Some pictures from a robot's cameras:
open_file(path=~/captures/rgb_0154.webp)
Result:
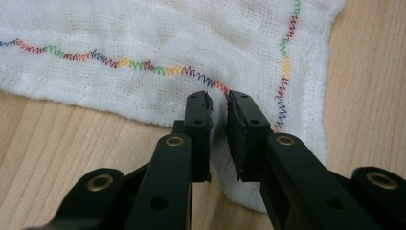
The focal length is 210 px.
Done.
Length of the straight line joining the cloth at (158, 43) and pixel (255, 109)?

about 7.5cm

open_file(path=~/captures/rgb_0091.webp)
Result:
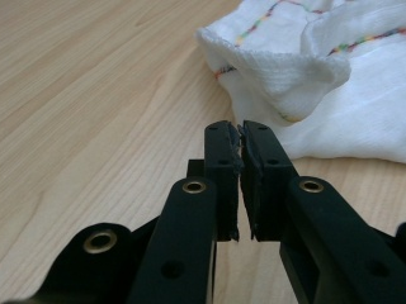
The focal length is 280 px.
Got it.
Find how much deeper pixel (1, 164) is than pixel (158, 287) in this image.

about 13.1cm

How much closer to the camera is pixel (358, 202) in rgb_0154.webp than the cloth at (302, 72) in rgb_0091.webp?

7.1cm

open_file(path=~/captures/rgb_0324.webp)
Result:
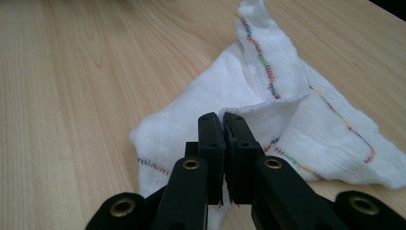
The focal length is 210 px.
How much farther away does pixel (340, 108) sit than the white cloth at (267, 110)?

about 6.9cm

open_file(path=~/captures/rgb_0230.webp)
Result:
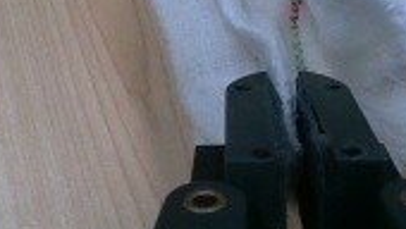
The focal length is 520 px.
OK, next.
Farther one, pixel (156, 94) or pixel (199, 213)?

pixel (156, 94)

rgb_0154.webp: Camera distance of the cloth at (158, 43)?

about 12.4cm

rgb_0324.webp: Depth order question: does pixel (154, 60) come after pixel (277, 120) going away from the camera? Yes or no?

yes

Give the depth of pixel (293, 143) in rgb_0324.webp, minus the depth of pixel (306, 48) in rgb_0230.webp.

7.1cm

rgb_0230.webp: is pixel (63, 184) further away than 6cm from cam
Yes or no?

yes

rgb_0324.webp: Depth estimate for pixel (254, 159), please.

about 7.4cm

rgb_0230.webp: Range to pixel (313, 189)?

about 8.1cm

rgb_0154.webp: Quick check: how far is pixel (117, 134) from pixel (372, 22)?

about 16.6cm

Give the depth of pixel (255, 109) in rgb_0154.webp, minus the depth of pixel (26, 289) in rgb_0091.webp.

-5.5cm

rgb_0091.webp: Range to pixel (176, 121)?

about 19.0cm

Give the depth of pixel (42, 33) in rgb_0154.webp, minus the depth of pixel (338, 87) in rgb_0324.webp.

-10.9cm

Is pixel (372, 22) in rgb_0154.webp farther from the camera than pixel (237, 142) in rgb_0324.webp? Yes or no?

yes

